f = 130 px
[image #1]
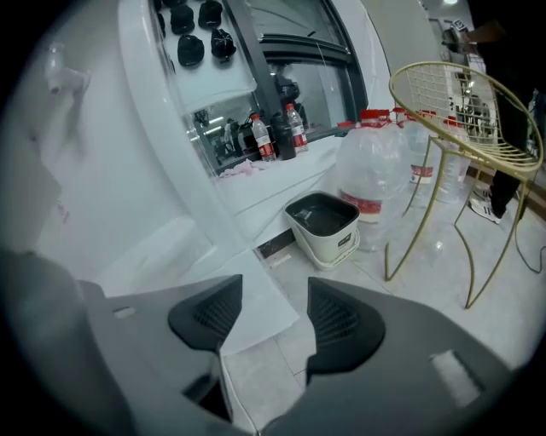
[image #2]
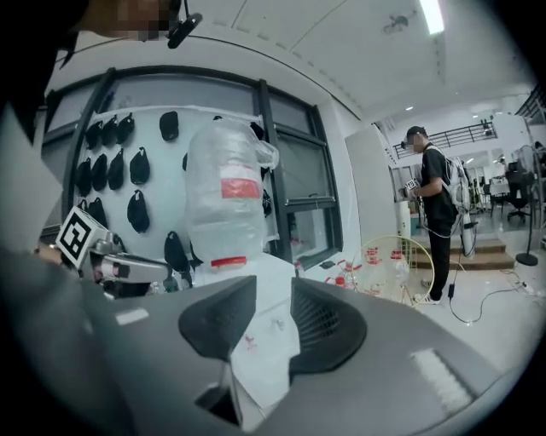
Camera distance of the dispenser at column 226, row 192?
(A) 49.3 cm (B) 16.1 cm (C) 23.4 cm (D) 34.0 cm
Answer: (D) 34.0 cm
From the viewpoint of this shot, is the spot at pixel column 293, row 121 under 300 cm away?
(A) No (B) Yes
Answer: (B) Yes
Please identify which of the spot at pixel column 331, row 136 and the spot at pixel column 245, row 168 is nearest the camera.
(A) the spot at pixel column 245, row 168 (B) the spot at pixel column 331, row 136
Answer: (A) the spot at pixel column 245, row 168
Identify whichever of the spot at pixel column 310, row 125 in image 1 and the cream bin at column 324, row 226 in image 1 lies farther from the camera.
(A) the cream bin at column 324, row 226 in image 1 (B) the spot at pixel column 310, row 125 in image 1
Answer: (B) the spot at pixel column 310, row 125 in image 1
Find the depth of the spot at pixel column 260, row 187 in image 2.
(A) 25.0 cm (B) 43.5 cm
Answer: (B) 43.5 cm
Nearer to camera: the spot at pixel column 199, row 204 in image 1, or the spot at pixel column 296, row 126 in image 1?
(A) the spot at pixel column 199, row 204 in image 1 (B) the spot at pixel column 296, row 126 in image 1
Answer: (A) the spot at pixel column 199, row 204 in image 1
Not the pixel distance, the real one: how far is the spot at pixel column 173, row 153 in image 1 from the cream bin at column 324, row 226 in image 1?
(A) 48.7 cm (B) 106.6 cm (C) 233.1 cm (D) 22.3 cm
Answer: (A) 48.7 cm
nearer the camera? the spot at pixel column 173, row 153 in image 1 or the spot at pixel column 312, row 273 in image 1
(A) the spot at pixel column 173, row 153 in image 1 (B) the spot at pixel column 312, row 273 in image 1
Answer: (A) the spot at pixel column 173, row 153 in image 1
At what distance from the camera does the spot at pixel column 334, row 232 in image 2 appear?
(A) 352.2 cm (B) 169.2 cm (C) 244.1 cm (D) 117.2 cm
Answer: (B) 169.2 cm
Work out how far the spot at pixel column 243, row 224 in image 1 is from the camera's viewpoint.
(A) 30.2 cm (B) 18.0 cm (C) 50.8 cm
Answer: (C) 50.8 cm
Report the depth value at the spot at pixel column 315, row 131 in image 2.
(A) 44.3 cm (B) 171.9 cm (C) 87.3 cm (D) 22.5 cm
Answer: (B) 171.9 cm
